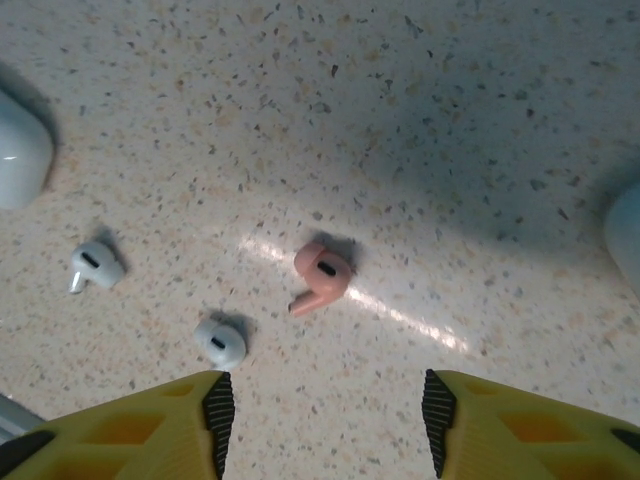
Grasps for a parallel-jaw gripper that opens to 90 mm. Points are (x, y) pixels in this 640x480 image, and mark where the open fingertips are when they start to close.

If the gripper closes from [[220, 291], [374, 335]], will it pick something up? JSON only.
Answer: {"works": false, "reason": "slips"}

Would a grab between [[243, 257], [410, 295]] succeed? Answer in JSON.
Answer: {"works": true}

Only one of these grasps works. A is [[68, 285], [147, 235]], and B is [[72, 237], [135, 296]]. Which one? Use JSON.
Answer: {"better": "B", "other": "blocked"}

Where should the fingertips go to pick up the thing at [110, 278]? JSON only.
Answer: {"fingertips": [[78, 216], [130, 304]]}

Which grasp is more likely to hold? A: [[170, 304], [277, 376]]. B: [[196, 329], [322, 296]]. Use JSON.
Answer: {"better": "A", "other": "blocked"}

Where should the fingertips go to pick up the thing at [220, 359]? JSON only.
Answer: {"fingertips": [[208, 361], [245, 308]]}

